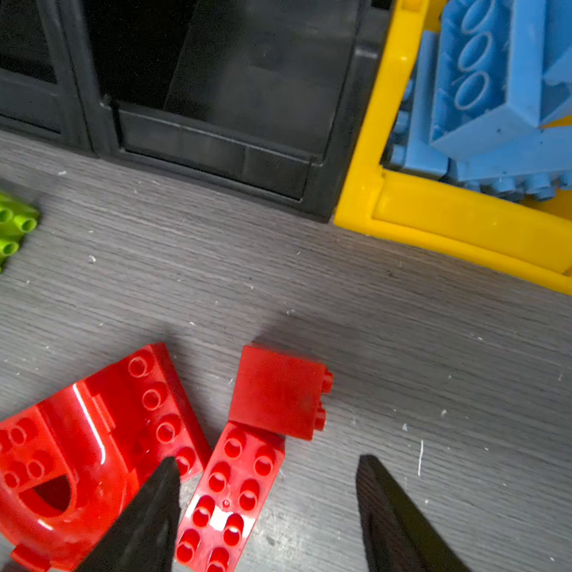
jaw tips to the blue brick at pixel column 559, row 153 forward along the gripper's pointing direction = 0.090 m
jaw tips to the light blue lego at pixel column 486, row 110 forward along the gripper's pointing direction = 0.074 m
jaw tips to the red lego at pixel column 248, row 457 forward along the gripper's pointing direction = 0.040 m
vertical error from the gripper's centerline to the light blue lego at pixel column 486, row 110, wrist view = 0.090 m up
the blue brick at pixel column 559, row 153 offset left or right of the jaws = 0.124 m to the right
the red lego at pixel column 248, row 457 lateral offset from the fingertips = 0.015 m to the left
lateral correction for the light blue lego at pixel column 486, row 110 = 0.078 m to the right
